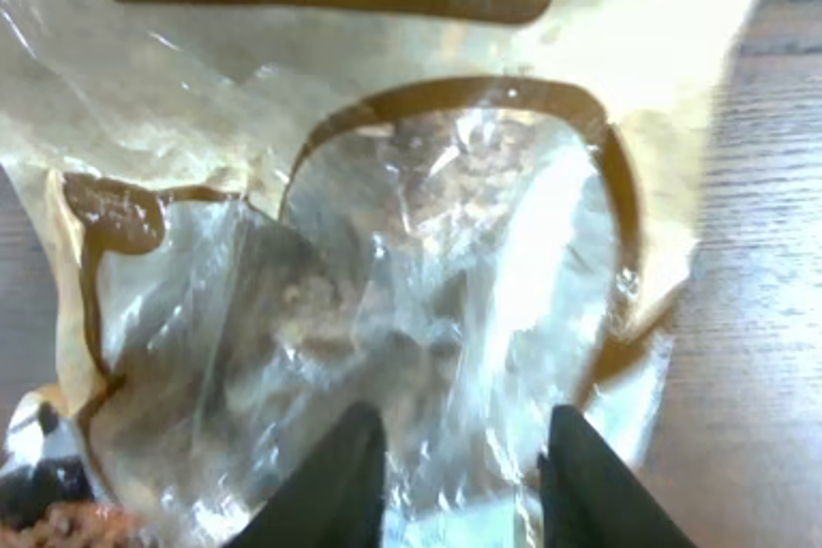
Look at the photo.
Which direction along the image's vertical axis must the gripper shift to point at the packet?
[1] down
[2] up
Answer: 2
I'd like the distance from the camera to the packet.
[1] 29 millimeters
[2] 62 millimeters
[3] 291 millimeters
[4] 135 millimeters
Answer: 4
I need to line up with the packet. How far sideways?
[1] 26 millimeters to the left
[2] 26 millimeters to the right
Answer: 1
